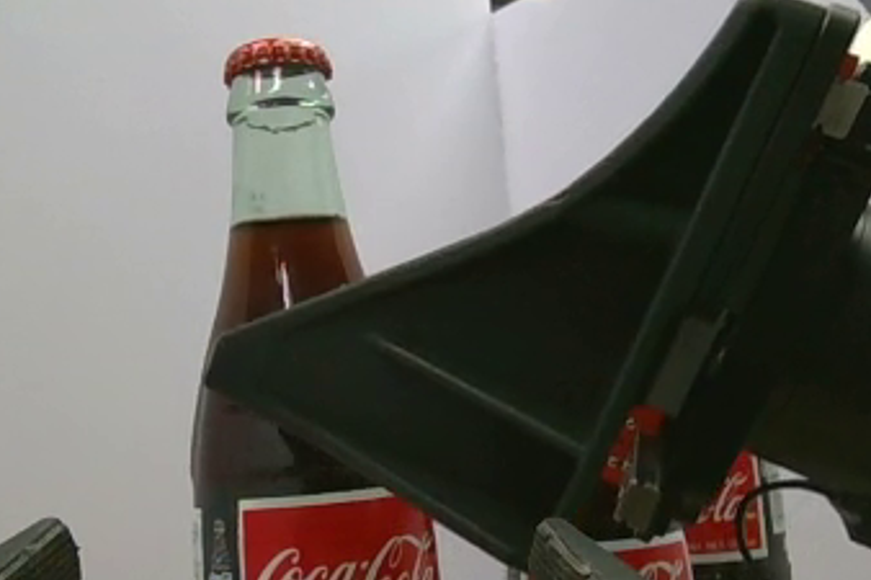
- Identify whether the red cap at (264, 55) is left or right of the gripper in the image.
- Left.
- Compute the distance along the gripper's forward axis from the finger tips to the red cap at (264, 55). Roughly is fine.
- 0.15 metres.
